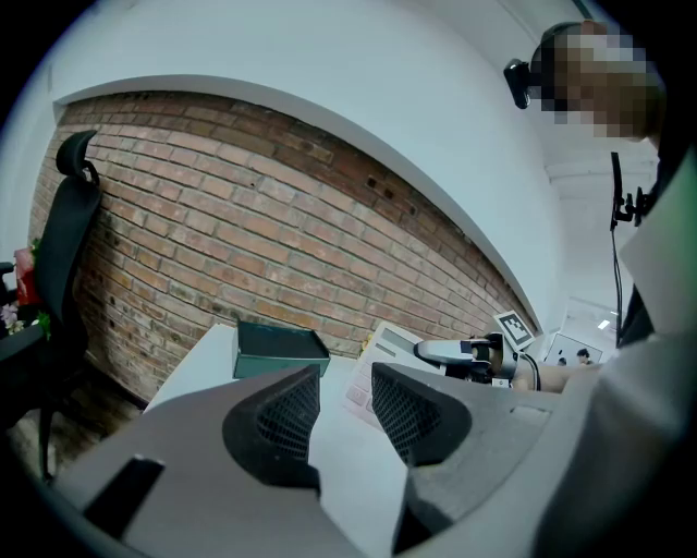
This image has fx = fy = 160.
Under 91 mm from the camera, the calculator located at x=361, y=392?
nope

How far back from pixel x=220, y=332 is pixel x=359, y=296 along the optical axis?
186 mm

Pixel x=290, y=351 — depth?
392 mm

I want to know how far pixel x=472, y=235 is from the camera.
639 mm

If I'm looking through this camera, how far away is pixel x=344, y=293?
579 mm

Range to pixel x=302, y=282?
526 mm

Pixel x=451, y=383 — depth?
66 mm

